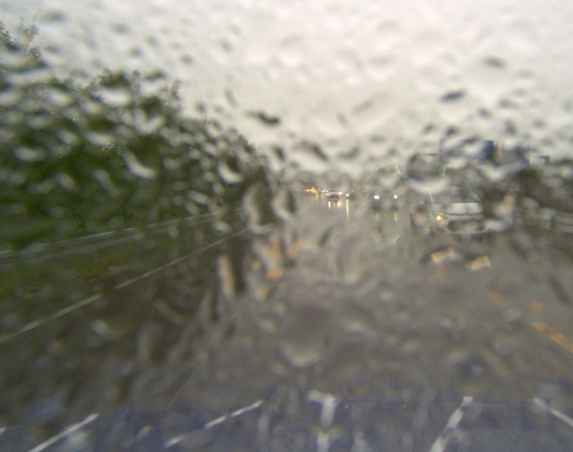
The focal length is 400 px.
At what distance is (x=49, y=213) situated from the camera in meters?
12.8

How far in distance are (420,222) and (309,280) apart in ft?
22.1

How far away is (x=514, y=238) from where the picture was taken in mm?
11371

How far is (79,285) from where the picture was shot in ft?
26.5

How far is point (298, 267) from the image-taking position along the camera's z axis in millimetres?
8854

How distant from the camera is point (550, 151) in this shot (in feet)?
206

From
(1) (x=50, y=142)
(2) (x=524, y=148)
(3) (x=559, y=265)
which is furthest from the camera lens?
(2) (x=524, y=148)

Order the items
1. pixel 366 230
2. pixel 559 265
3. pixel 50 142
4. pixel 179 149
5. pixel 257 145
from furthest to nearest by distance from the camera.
pixel 257 145 > pixel 179 149 > pixel 366 230 > pixel 50 142 > pixel 559 265

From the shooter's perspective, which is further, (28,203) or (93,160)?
(93,160)

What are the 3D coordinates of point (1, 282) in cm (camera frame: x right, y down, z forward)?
(-401, 78, 636)

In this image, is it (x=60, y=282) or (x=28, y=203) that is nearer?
(x=60, y=282)

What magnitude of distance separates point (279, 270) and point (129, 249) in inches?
140

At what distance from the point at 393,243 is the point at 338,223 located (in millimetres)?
7791

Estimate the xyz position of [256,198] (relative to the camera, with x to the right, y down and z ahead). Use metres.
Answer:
(-2.92, -3.15, 45.43)

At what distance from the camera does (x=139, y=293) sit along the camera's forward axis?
746cm

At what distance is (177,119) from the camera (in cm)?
2006

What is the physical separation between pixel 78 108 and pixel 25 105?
2.31 meters

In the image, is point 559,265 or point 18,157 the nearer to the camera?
point 559,265

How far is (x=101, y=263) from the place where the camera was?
9.24 meters

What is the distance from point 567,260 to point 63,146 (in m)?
14.4

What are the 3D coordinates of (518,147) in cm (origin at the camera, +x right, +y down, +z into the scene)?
(3978, -1325, 6255)

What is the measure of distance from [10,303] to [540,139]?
73.4 m

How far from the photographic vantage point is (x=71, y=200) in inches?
583
